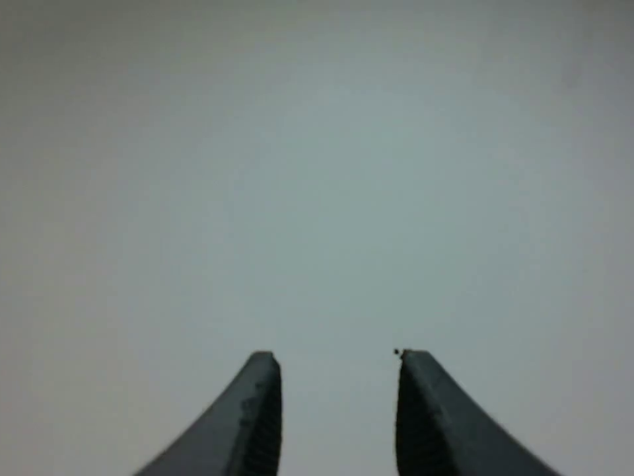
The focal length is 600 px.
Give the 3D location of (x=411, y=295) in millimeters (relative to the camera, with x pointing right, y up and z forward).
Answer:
(67, -41, 419)

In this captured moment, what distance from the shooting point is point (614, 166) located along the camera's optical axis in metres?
0.461

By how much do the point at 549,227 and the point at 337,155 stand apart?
0.556 feet

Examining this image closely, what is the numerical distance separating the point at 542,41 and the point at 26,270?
1.486 feet

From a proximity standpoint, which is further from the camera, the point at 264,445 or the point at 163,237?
the point at 163,237

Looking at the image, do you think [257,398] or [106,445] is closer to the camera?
[257,398]

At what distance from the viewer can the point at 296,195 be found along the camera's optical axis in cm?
45.5

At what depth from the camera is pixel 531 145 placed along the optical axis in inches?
18.48

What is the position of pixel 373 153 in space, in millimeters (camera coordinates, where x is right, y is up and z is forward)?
(44, 66, 468)

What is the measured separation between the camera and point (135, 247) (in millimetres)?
441

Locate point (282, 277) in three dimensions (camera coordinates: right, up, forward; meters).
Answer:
(-0.025, -0.028, 0.428)

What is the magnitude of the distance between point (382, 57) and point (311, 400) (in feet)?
0.955

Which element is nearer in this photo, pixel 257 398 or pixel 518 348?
pixel 257 398

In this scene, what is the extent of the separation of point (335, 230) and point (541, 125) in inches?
7.52

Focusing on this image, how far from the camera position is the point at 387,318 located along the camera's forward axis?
0.413m

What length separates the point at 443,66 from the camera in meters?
0.503

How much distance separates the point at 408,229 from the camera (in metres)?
0.440

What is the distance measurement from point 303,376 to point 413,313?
8.8cm

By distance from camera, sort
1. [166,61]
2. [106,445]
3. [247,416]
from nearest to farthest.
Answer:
1. [247,416]
2. [106,445]
3. [166,61]

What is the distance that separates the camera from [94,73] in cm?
50.7

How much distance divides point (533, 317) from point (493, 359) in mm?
43

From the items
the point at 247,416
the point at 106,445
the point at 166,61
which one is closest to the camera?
the point at 247,416

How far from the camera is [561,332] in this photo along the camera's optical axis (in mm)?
407
